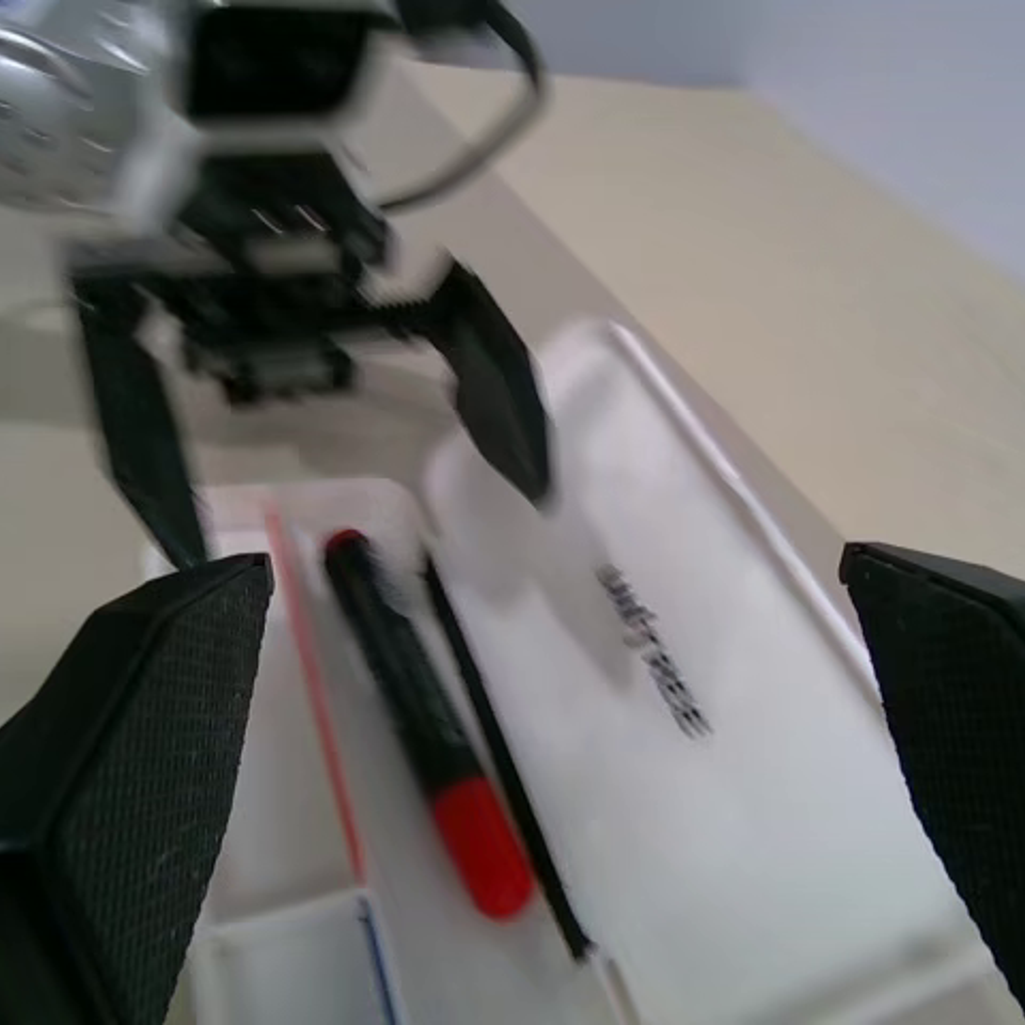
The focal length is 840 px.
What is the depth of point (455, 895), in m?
0.21
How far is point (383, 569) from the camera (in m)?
0.27
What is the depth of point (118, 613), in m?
0.07
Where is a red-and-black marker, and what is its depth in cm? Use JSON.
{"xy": [477, 833], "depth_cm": 21.5}
